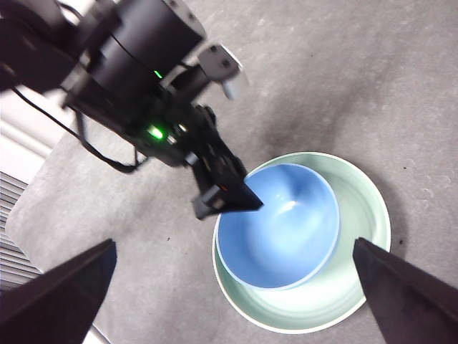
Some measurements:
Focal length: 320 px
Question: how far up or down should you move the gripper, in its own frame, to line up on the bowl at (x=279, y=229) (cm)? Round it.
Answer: The gripper's vertical error to the bowl at (x=279, y=229), expressed in its own frame, is 13 centimetres down.

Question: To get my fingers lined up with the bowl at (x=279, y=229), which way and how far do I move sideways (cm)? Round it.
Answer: Roughly 5 centimetres to the right for the bowl at (x=279, y=229).

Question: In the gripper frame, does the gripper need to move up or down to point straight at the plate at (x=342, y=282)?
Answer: For pointing at the plate at (x=342, y=282), the required vertical shift in gripper coordinates is down.

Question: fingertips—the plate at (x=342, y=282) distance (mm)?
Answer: I estimate 246 millimetres.

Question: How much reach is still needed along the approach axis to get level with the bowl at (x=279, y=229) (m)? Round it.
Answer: Something like 0.23 metres.

